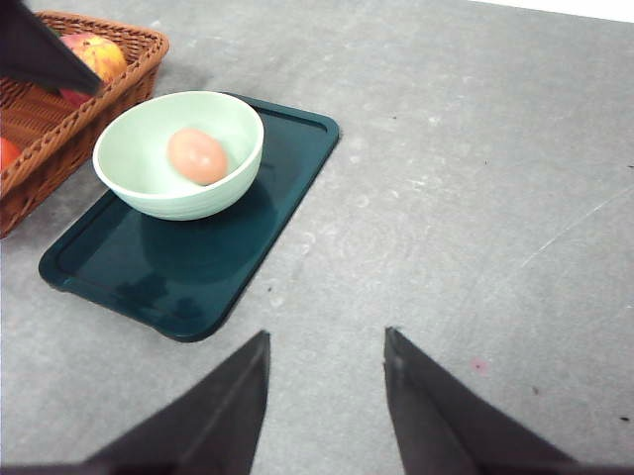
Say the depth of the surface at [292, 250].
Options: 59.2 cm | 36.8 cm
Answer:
36.8 cm
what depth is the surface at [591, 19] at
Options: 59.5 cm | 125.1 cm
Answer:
59.5 cm
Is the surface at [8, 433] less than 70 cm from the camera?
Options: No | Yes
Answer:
Yes
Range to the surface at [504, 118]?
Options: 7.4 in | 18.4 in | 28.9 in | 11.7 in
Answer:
18.4 in
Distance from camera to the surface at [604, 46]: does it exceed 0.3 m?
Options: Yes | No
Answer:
Yes
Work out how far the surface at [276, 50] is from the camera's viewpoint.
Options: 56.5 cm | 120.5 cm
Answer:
56.5 cm
